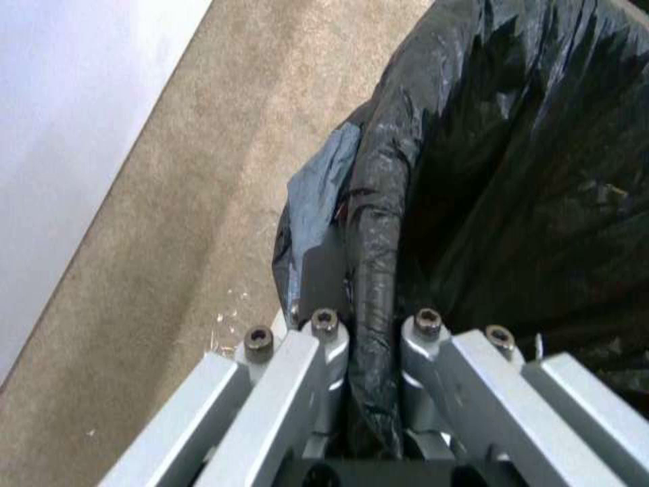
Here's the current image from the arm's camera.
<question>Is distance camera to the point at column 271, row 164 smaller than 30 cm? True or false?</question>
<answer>false</answer>
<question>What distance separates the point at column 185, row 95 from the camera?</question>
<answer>50.7 cm</answer>
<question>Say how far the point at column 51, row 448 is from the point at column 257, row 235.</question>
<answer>29.0 cm</answer>
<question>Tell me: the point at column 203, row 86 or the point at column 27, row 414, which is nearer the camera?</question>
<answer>the point at column 27, row 414</answer>
